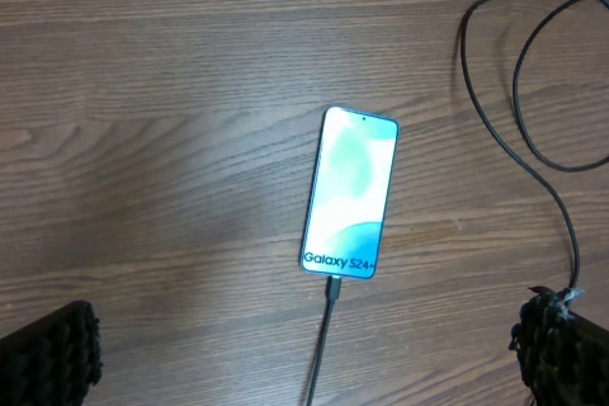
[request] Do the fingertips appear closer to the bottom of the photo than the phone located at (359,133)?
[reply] Yes.
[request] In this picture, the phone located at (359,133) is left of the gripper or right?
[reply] The lateral correction needed for the phone located at (359,133) is to the right.
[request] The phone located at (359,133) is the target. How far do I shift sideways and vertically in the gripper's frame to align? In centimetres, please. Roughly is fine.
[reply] To center the phone located at (359,133) on the tool axis, the gripper moves 6 cm right and 6 cm down.
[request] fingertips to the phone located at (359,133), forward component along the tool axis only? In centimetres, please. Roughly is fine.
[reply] The gripper's remaining advance to be level with the phone located at (359,133) is 30 cm.
